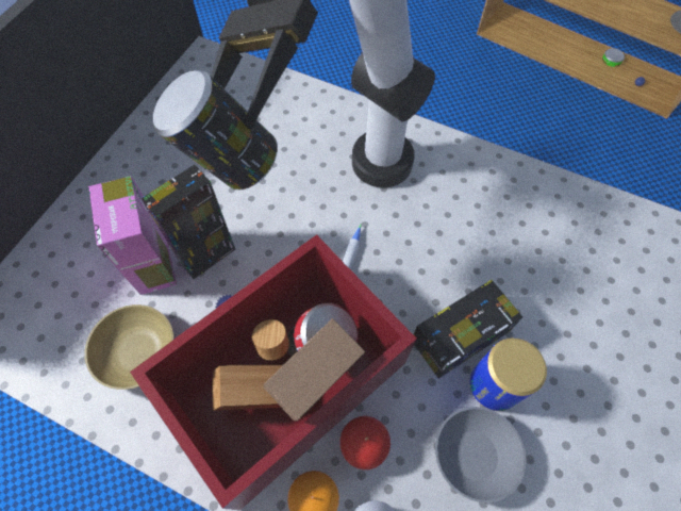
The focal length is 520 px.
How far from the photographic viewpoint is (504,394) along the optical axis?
656mm

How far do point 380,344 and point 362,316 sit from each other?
2.03 inches

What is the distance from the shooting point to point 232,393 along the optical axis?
2.197 feet

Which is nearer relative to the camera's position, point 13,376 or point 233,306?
point 233,306

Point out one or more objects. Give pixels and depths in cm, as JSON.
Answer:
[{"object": "block", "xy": [243, 388], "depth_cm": 67.9}, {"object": "can", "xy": [508, 375], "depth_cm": 65.0}, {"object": "box", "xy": [190, 220], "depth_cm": 71.0}, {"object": "bowl", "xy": [125, 344], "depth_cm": 77.3}]

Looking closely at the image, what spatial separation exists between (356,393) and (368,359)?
0.410 ft

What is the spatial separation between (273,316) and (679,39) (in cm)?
207.8

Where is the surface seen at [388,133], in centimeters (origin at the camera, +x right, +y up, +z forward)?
(7.5, 19.0, 81.2)

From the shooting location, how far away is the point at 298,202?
0.894m

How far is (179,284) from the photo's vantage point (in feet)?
2.697

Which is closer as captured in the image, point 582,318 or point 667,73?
point 582,318

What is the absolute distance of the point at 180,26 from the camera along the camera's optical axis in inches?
39.79

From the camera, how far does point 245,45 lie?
56.4cm

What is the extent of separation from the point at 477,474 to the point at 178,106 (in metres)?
0.587

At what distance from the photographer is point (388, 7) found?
569 millimetres

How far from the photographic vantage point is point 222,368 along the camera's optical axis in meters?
0.677

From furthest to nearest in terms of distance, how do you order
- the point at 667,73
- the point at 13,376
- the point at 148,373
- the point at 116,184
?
1. the point at 667,73
2. the point at 13,376
3. the point at 116,184
4. the point at 148,373

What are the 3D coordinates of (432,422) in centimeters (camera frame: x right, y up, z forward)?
(12.9, -23.5, 73.0)
